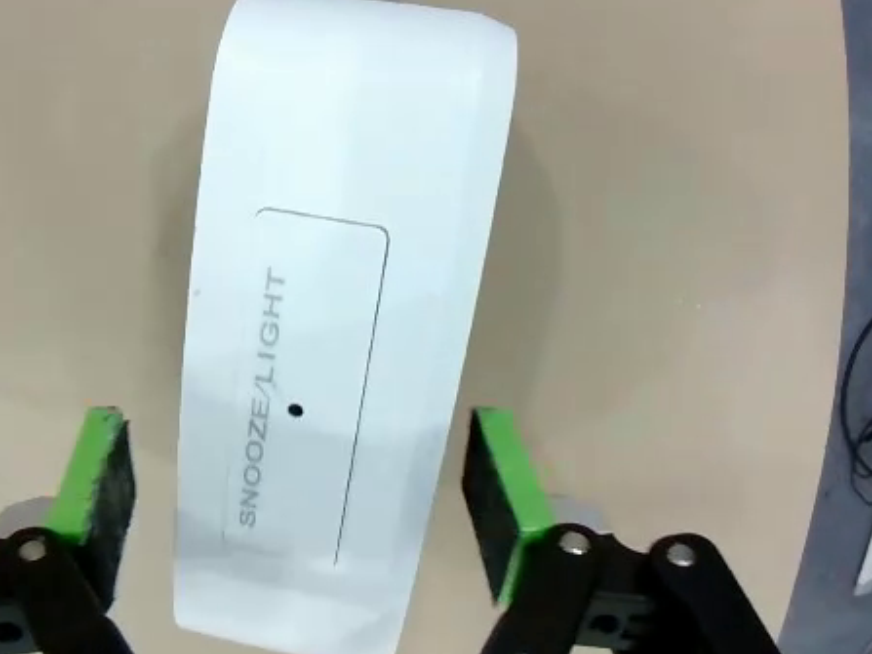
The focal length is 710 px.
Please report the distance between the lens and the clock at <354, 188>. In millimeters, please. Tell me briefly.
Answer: The distance from the camera to the clock at <354, 188> is 107 mm.
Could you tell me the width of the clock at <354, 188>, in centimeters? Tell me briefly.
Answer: Side to side, the width of the clock at <354, 188> is about 4.6 cm.
